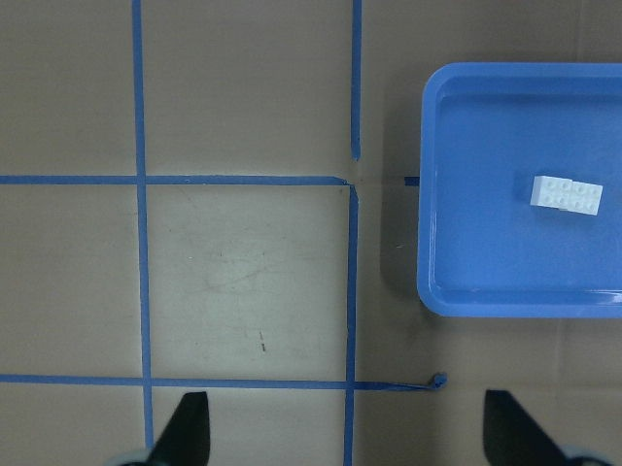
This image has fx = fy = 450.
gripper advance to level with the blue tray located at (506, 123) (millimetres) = 353
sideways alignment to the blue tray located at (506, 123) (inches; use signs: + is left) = -7.7
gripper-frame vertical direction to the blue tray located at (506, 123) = up
